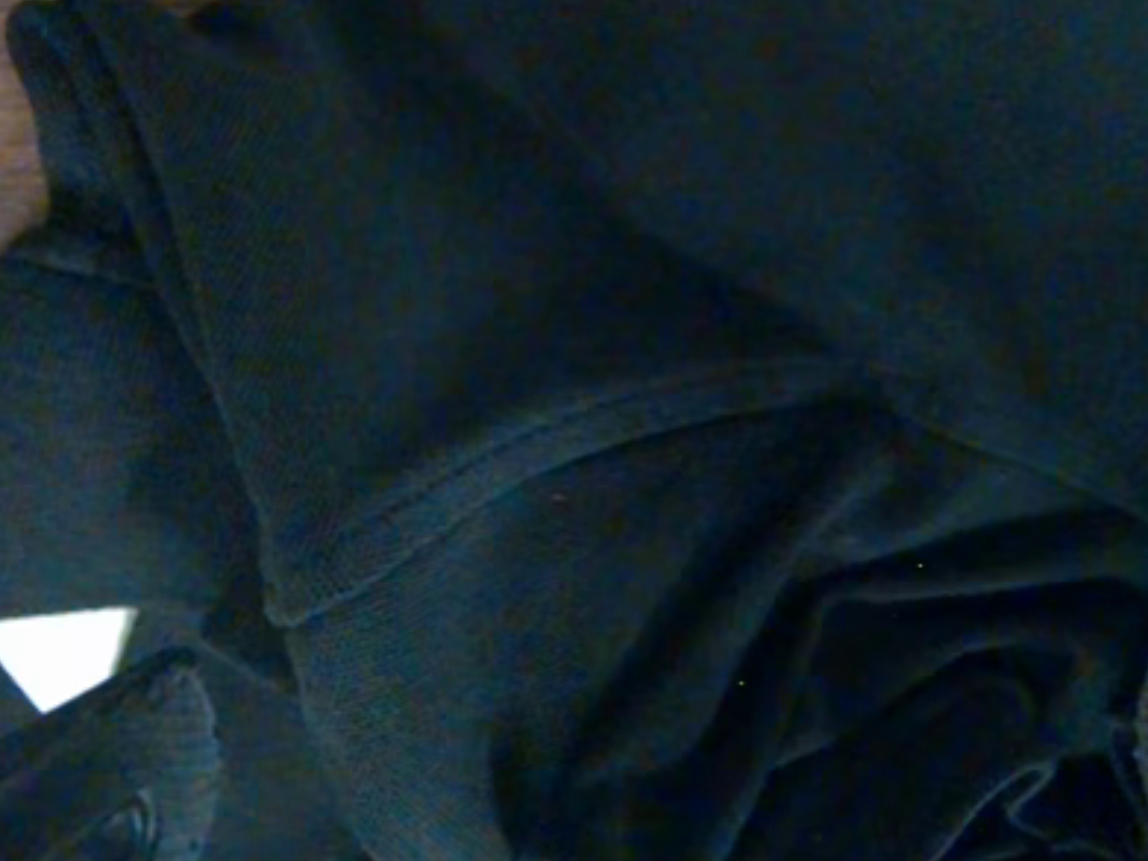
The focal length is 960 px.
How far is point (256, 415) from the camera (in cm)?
11.8
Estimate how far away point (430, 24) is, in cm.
14.0
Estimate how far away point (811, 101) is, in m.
0.147
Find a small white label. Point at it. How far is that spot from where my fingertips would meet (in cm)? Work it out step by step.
Where the fingertips would meet: pixel (679, 699), depth ≈ 9.5 cm
Small white label: pixel (66, 659), depth ≈ 16.7 cm
Ahead = object depth - fingertip depth = 16.7 - 9.5 = 7.2 cm
Right of the fingertips ≈ -10.9 cm
Down from the fingertips ≈ 1.9 cm
Distance = √(ahead² + right² + down²) = √(7.2² + (-10.9)² + 1.9²) = 13.2 cm
